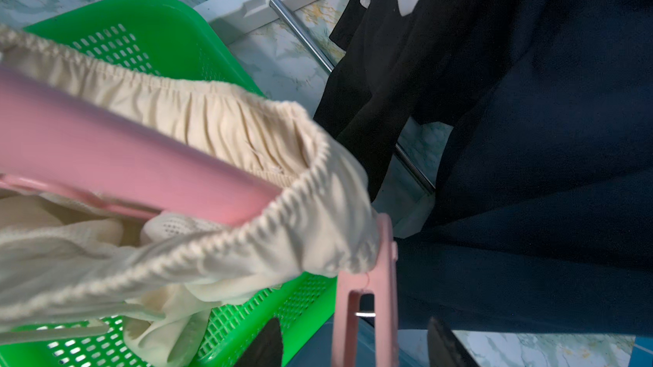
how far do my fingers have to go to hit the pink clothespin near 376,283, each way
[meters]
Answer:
0.010 m to the right, then 0.016 m up, then 0.007 m forward
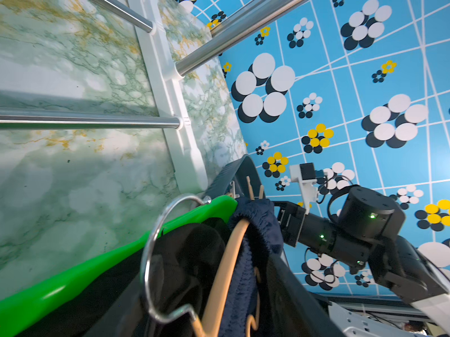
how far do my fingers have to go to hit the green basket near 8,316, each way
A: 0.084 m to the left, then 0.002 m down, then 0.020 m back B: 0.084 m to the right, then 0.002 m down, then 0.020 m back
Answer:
A
